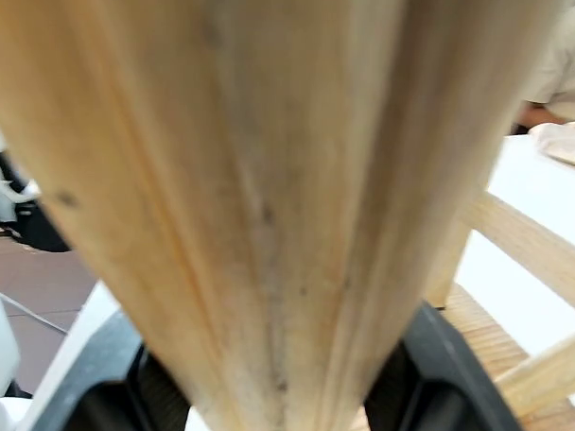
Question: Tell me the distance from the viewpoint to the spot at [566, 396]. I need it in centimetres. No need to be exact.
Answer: I'd estimate 14 cm.

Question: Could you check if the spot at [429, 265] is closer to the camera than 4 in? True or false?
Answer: True.

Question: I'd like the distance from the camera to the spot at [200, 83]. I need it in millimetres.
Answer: Roughly 34 mm.

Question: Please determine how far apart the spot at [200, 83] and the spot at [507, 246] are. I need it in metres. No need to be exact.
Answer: It's about 0.21 m.

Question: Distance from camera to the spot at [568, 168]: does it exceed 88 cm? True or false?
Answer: False.

